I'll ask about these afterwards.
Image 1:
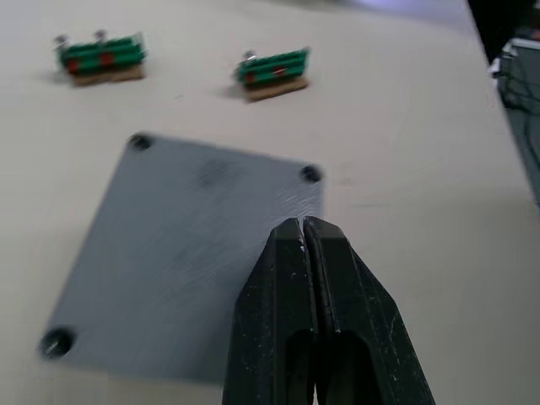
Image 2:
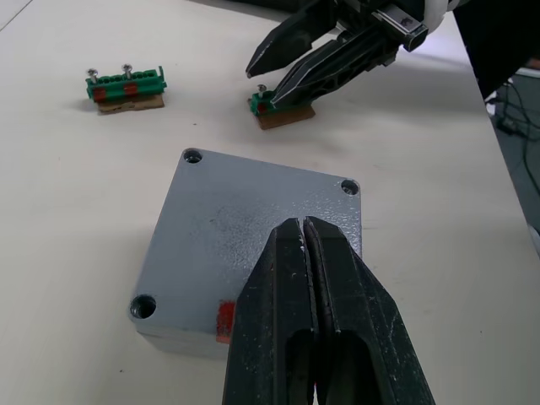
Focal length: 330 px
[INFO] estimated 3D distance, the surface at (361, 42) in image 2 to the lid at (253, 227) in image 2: 14 cm
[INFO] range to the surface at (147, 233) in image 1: 10 cm
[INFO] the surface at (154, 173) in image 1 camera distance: 11 cm
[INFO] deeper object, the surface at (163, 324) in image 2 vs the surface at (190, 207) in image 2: the surface at (190, 207) in image 2
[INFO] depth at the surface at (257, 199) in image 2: 13 cm
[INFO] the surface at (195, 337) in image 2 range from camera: 11 cm
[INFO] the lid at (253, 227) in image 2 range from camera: 12 cm
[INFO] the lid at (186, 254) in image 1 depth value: 10 cm
